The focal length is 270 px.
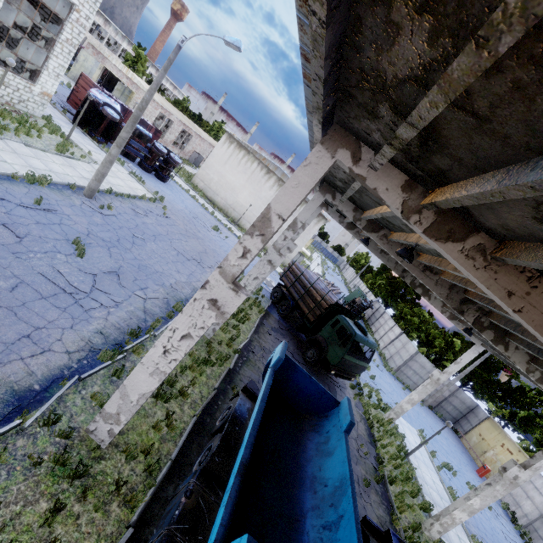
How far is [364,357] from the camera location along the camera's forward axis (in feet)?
56.1

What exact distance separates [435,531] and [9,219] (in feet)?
67.6

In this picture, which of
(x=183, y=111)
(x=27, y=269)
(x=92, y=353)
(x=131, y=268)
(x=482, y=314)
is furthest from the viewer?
(x=183, y=111)

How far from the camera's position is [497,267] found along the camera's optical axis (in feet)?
13.5

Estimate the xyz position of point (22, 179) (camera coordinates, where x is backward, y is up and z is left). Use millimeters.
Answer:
(-11555, 3918, 10598)

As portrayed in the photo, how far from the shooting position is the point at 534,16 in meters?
1.10

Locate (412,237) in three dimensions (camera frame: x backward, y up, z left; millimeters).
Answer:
(-7680, 972, -3996)

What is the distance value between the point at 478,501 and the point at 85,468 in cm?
1439

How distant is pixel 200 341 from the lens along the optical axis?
37.0 ft

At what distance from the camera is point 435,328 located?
35.2 meters

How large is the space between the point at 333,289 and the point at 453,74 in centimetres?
4469

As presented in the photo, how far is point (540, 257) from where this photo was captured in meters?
3.20

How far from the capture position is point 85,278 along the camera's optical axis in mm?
9547

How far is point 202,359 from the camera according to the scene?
10.1 m

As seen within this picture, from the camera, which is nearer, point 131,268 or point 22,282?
point 22,282

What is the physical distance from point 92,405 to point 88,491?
1810mm

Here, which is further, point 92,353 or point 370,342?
point 370,342

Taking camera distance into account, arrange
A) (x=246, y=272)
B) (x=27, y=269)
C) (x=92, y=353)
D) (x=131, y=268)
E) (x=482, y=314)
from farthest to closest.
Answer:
1. (x=246, y=272)
2. (x=131, y=268)
3. (x=482, y=314)
4. (x=27, y=269)
5. (x=92, y=353)

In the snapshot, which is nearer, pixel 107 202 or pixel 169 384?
pixel 169 384

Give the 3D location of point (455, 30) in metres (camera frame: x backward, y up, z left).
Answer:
(-1.71, 1.51, -1.15)

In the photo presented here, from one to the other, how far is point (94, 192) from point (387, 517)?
19816 millimetres

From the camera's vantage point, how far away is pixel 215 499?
17.3ft

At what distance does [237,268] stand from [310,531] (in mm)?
5513
